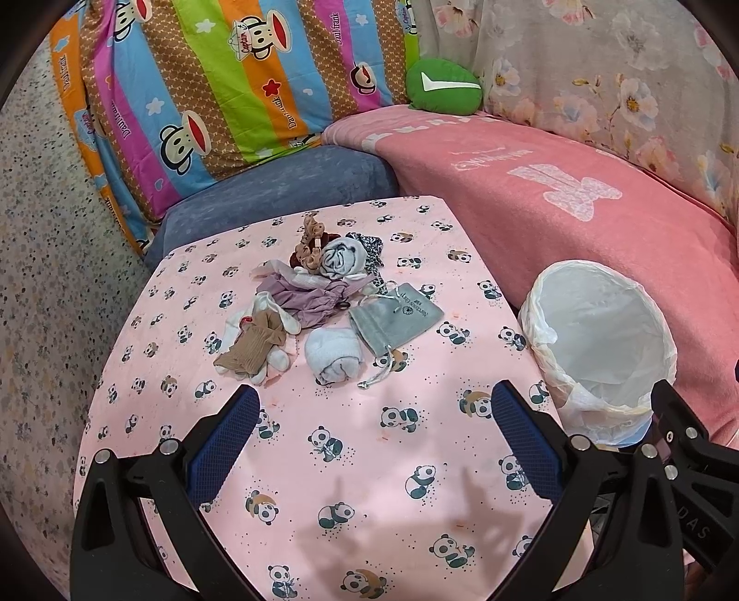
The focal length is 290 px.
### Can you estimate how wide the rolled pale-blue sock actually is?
around 5.7 cm

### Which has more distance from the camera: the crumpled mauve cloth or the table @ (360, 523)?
the crumpled mauve cloth

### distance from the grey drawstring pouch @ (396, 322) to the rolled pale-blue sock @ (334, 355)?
around 9.0 cm

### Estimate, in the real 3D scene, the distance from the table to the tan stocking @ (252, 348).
around 20.5 cm

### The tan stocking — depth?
around 28.3 cm

